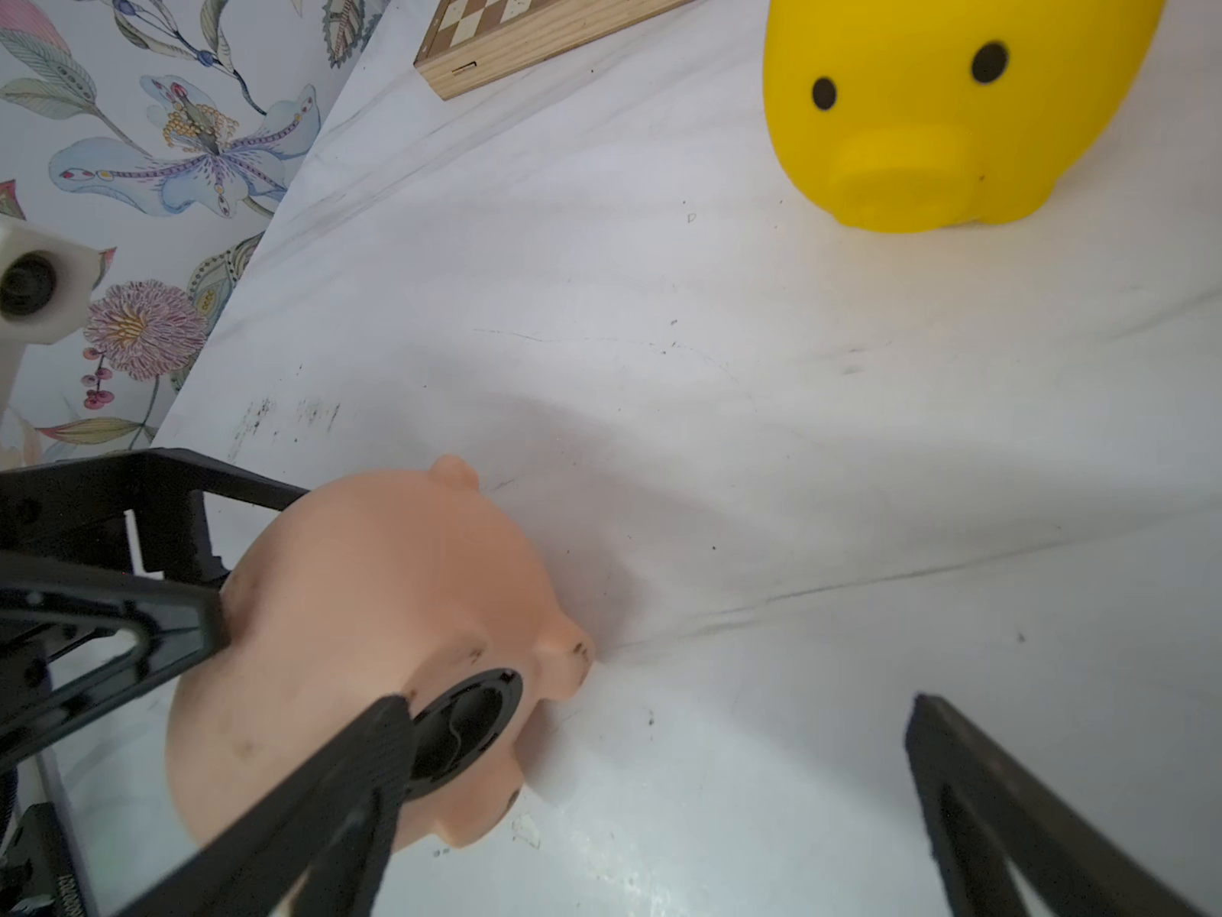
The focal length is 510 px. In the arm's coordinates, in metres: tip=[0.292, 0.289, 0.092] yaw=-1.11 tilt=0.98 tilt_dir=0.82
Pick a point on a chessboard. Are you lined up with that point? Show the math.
Chessboard: pixel (486, 40)
Spot straight below the gripper: (775, 717)
Error right in the picture ≈ -0.154 m
Error up in the picture ≈ 0.383 m
Picture right, in the arm's axes = (cos(yaw), sin(yaw)) = (cos(-1.11), sin(-1.11)) = (0.445, -0.896)
Picture up, in the arm's axes = (-sin(yaw), cos(yaw)) = (0.896, 0.445)
Move = error right × picture right + error up × picture up = -0.154 × (0.445, -0.896) + 0.383 × (0.896, 0.445) = (0.275, 0.308) m
Goal = tip + move = (0.292, 0.289) + (0.275, 0.308) = (0.567, 0.597) m
Length of the move = √(0.275² + 0.308²) = 0.413 m
Lined up (within 0.02 m)? 0.413 ≥ 0.02, so no
